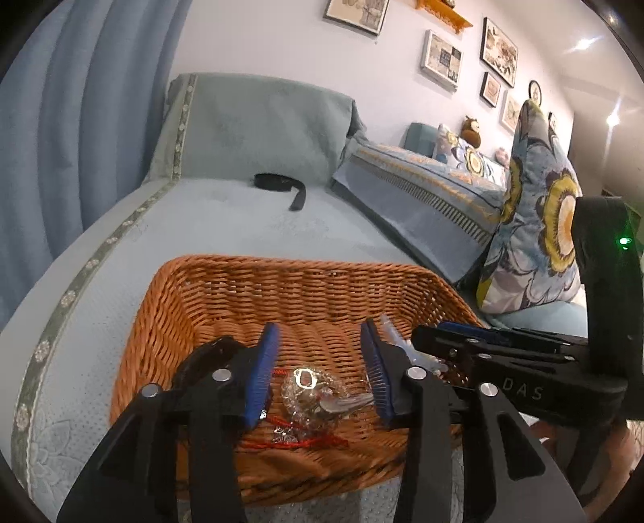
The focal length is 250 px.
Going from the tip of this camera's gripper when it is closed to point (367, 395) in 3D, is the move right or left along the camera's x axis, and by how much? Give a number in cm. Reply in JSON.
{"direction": "right", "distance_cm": 3.4}

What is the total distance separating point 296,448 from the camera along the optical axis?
12.4cm

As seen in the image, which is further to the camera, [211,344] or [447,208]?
[447,208]

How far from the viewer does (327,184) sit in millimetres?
973

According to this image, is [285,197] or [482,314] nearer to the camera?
[482,314]

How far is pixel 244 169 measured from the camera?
854 mm

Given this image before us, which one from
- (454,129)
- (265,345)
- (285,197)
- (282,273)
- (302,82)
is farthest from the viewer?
(454,129)

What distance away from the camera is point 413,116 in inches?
44.73

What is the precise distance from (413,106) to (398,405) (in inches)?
57.97

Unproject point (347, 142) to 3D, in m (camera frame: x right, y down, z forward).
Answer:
(0.113, -0.526, 0.960)

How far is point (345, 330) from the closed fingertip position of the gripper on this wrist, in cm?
11.7

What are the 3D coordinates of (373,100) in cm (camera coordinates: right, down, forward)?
(26.4, -84.3, 103.7)

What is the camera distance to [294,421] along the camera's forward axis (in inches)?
5.45

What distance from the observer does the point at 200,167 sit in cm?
79.2

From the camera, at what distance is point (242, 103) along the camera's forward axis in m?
0.770

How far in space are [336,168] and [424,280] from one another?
31.97 inches

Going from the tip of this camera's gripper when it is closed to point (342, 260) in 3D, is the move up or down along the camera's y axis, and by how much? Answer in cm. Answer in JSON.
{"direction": "up", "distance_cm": 4.4}

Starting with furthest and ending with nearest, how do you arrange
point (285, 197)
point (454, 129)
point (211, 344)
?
point (454, 129), point (285, 197), point (211, 344)

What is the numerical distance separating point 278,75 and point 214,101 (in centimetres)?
33.9

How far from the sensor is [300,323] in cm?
24.1

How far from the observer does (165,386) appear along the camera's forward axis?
121 millimetres

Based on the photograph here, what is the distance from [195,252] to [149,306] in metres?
0.212

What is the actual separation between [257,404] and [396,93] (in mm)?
1429

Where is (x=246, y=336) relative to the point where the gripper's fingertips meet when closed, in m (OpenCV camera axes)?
(-0.066, 0.028, 0.077)

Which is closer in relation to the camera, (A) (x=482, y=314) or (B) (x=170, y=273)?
(B) (x=170, y=273)

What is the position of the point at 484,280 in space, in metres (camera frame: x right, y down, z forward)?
(0.275, 0.024, 0.352)

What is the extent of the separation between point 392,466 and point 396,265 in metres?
0.212
